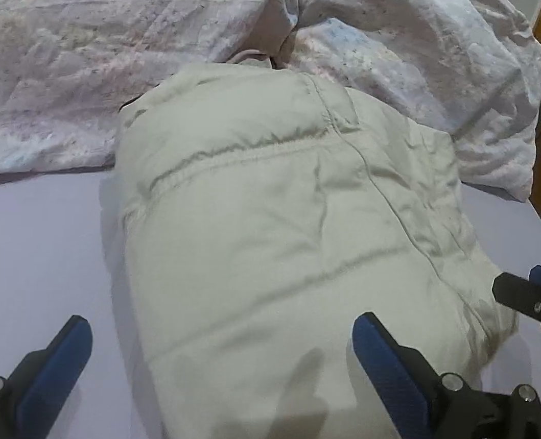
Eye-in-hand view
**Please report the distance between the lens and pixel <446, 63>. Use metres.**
0.330

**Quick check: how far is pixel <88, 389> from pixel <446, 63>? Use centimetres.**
51.3

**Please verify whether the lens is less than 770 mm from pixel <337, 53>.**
Yes

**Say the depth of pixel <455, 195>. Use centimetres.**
24.8

